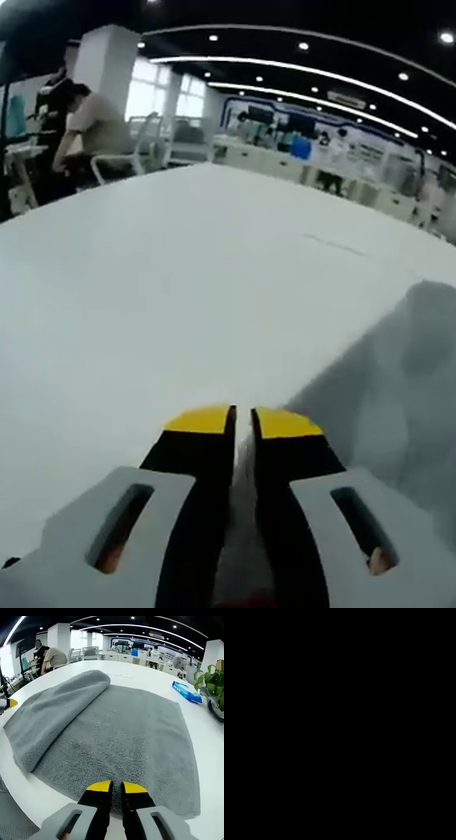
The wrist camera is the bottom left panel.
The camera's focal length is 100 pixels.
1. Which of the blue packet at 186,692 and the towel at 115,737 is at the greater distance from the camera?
The blue packet
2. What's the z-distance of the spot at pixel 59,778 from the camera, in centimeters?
10.8 centimeters
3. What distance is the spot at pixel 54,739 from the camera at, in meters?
0.145 meters
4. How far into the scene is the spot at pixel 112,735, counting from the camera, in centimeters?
16.5 centimeters
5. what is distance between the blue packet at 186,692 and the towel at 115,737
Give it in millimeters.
424 millimeters
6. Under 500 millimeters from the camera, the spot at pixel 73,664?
No
